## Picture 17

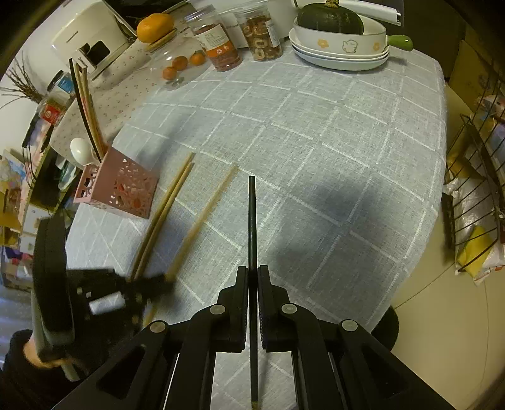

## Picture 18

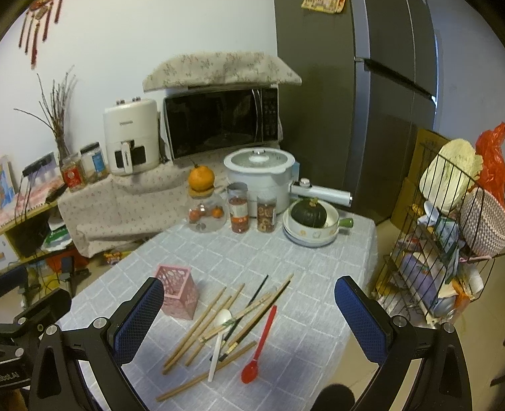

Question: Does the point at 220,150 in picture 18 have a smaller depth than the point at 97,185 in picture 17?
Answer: No.

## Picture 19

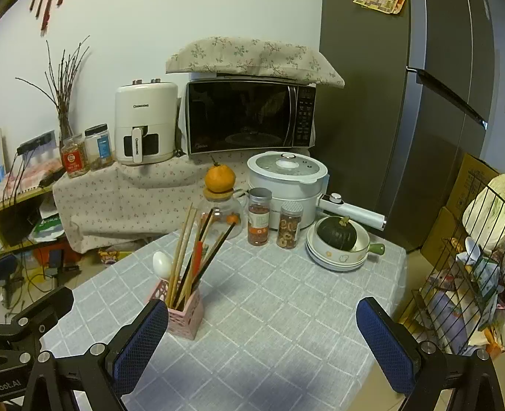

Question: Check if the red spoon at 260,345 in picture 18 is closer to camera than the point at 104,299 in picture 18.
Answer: Yes.

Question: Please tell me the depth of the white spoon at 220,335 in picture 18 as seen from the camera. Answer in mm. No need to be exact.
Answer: Approximately 341 mm.

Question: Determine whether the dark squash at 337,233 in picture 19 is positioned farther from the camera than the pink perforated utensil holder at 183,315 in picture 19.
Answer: Yes.

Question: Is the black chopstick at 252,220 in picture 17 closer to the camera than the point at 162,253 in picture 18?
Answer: Yes.

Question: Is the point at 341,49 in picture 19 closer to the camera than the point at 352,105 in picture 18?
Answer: No.

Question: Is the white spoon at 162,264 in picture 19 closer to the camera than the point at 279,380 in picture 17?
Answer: No.

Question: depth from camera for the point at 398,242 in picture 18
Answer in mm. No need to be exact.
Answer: Approximately 500 mm.

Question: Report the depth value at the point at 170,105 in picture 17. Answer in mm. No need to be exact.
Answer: Approximately 315 mm.

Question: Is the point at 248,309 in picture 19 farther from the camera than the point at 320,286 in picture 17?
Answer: Yes.

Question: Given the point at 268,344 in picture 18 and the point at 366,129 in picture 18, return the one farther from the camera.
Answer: The point at 366,129 in picture 18.

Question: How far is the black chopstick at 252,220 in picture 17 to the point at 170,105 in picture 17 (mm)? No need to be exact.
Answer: Approximately 341 mm.

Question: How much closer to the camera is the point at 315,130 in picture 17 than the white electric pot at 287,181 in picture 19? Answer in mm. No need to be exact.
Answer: 371 mm.

